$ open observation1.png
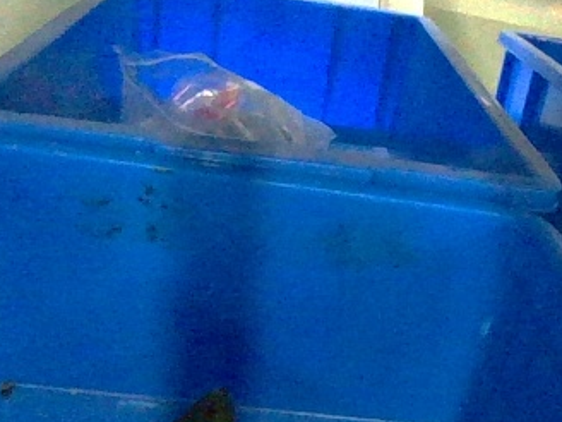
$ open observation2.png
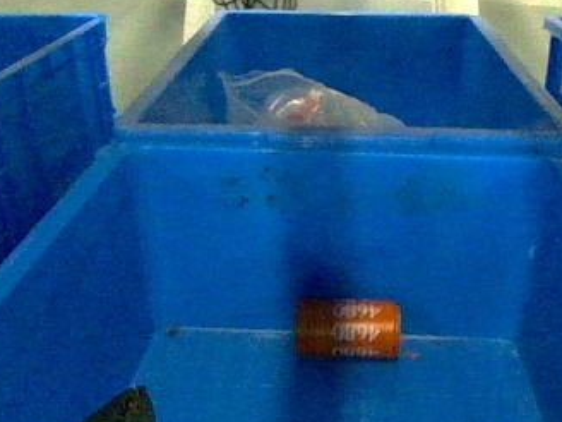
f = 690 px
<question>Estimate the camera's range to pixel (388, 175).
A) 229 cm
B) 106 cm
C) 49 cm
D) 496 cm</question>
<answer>C</answer>
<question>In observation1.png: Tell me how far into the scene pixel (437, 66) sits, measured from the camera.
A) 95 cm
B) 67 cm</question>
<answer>B</answer>
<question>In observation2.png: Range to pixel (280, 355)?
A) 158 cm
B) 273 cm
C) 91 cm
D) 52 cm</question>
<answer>D</answer>
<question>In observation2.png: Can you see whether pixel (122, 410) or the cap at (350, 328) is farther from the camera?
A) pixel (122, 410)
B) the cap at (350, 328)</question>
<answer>B</answer>
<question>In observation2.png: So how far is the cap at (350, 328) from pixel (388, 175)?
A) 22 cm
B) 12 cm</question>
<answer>B</answer>
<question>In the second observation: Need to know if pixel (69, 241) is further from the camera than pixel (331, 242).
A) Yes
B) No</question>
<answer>B</answer>
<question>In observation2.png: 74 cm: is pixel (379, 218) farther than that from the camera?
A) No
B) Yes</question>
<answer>A</answer>
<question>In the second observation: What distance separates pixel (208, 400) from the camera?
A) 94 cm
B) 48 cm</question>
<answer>B</answer>
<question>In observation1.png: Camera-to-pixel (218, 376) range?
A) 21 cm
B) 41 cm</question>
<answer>B</answer>
